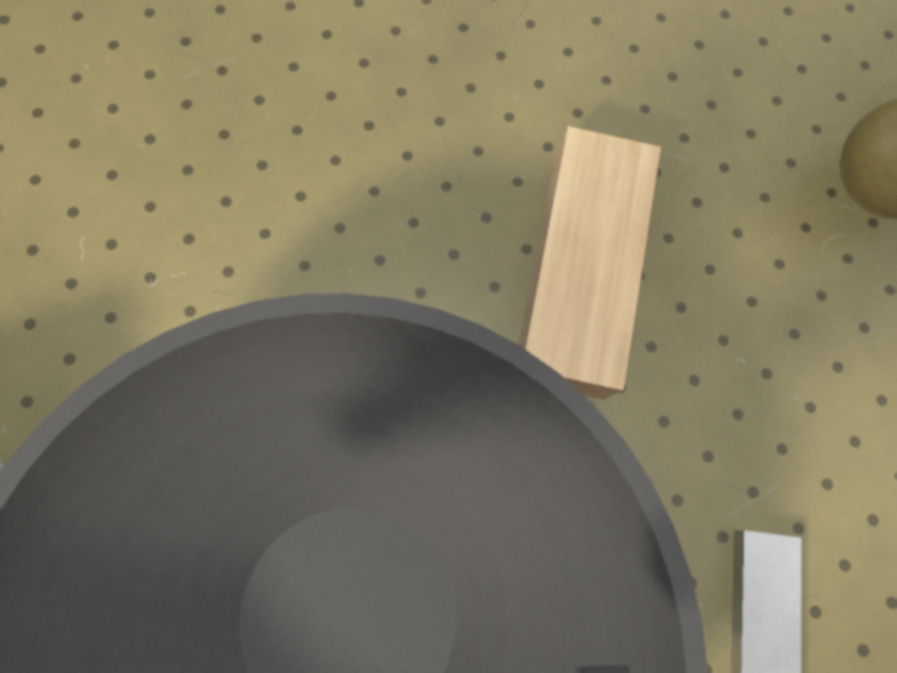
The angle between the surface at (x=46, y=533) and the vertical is 27°.
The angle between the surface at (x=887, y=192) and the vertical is 12°.
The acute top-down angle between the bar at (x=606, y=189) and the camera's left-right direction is 78°.
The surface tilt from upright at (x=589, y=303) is 90°.
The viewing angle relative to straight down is 13°.
